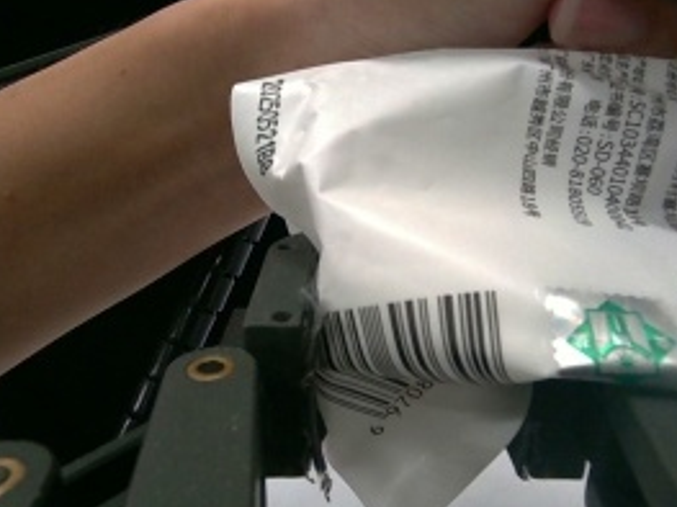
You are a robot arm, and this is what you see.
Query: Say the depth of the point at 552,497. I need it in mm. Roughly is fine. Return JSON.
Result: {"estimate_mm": 233}
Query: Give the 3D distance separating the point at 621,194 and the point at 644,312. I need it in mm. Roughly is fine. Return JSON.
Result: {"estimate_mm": 19}
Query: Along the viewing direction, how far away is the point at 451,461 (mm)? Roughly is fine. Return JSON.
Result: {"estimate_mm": 80}
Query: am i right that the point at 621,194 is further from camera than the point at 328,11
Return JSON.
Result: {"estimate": false}
